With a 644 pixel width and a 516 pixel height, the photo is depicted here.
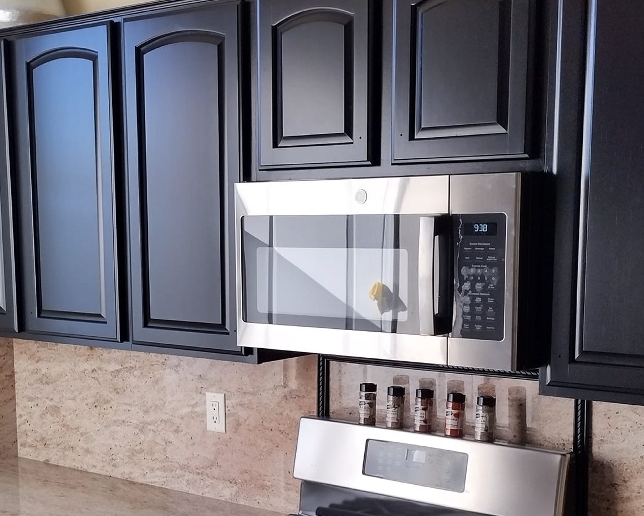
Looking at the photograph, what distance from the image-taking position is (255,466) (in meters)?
2.33

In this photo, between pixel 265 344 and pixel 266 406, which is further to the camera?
pixel 266 406

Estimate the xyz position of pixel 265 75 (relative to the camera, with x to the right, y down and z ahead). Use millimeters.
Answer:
(-127, -413, 1865)

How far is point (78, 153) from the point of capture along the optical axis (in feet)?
7.31

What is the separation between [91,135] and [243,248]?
0.61m

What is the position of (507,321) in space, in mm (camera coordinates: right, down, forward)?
(346, 119, 1537)

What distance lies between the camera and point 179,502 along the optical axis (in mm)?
2378

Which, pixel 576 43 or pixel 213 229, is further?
pixel 213 229

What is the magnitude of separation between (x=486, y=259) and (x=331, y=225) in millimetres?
358

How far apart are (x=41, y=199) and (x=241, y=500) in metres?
1.04

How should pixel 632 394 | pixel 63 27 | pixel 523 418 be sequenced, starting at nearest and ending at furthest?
1. pixel 632 394
2. pixel 523 418
3. pixel 63 27

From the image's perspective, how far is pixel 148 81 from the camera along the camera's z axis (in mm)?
2069

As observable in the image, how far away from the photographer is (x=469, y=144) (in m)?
1.61

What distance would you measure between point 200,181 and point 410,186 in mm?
585

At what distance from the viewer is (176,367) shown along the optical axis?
2.49 meters

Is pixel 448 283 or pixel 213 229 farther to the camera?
pixel 213 229

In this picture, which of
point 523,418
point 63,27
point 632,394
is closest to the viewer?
point 632,394

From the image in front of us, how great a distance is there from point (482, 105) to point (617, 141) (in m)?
0.26

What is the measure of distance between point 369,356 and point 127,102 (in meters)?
0.94

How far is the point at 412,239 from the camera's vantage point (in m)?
1.64

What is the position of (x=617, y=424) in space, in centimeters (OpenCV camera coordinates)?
(63, 35, 176)

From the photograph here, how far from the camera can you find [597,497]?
5.88 ft

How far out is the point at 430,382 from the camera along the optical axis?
2010 millimetres
